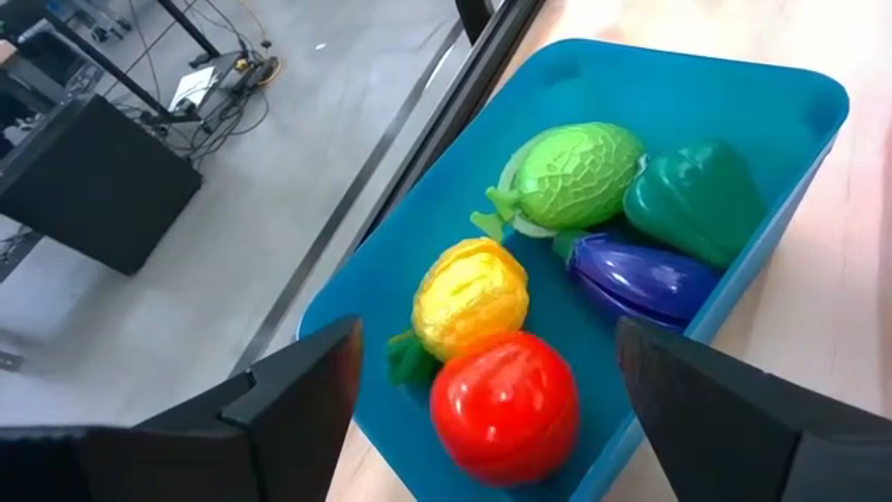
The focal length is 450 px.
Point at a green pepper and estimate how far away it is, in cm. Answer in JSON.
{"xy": [697, 202], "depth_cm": 17.4}
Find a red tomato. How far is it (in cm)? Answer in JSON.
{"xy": [505, 406], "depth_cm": 15.2}
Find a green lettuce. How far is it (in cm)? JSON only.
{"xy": [574, 176], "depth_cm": 20.0}
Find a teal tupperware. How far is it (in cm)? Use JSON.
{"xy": [781, 126], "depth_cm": 16.7}
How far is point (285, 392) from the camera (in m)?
0.068
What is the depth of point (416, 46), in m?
2.133
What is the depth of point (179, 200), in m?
2.133
